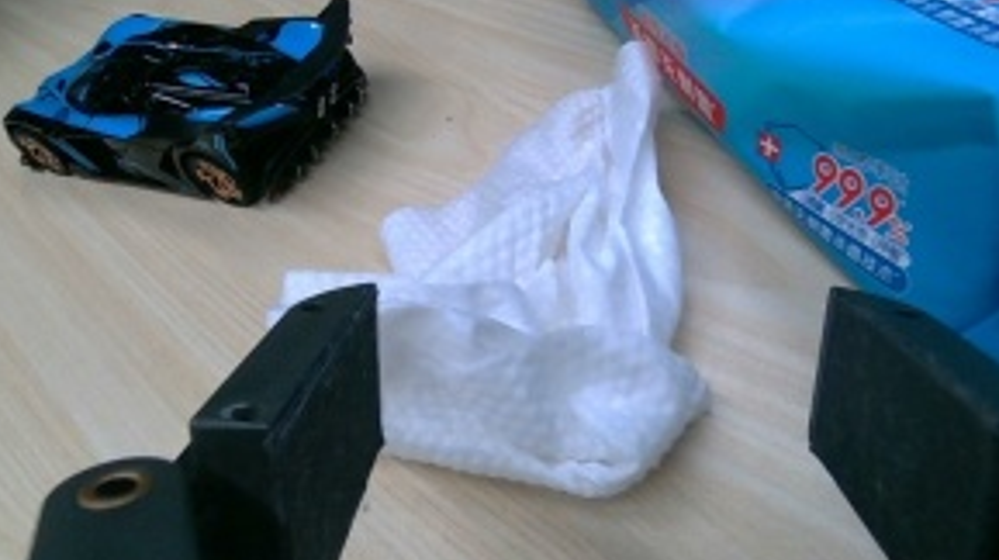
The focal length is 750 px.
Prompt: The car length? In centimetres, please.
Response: 12.8 centimeters

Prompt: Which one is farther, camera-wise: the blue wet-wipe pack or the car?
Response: the car

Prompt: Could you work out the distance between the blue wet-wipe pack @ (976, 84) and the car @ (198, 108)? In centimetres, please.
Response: 20.8 centimeters

